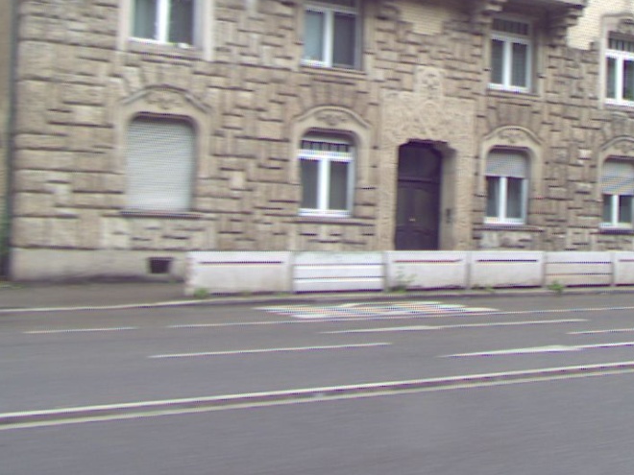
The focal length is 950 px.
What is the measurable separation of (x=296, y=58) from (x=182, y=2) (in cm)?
277

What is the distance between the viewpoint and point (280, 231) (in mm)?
21277

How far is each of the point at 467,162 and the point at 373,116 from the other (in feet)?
9.74

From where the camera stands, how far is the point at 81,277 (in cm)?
1914

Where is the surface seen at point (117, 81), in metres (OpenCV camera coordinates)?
(-4.07, -3.08, 19.44)

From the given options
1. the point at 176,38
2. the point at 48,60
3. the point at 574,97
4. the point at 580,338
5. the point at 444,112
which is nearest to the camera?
the point at 580,338

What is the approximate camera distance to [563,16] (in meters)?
24.1

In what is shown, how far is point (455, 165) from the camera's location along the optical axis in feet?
76.9

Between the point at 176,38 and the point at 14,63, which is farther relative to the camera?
the point at 176,38

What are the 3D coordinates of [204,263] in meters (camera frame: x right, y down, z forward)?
(-2.09, 0.46, 17.63)

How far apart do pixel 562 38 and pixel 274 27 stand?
8541 millimetres

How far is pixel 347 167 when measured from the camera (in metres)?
22.5

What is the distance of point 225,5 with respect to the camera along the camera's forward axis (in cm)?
2048

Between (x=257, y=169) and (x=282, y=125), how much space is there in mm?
1145

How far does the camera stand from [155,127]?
20176 mm

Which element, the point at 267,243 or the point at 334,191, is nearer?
the point at 267,243

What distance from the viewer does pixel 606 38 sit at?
26312 millimetres

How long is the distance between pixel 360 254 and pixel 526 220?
7.15 meters

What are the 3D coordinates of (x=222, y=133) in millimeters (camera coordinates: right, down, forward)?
(-2034, -2160, 20525)

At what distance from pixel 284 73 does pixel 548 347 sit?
40.0 feet

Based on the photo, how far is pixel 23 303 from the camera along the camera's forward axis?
52.2 ft

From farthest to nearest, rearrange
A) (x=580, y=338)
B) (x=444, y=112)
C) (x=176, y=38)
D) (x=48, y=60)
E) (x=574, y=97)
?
(x=574, y=97) → (x=444, y=112) → (x=176, y=38) → (x=48, y=60) → (x=580, y=338)

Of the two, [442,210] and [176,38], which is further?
[442,210]
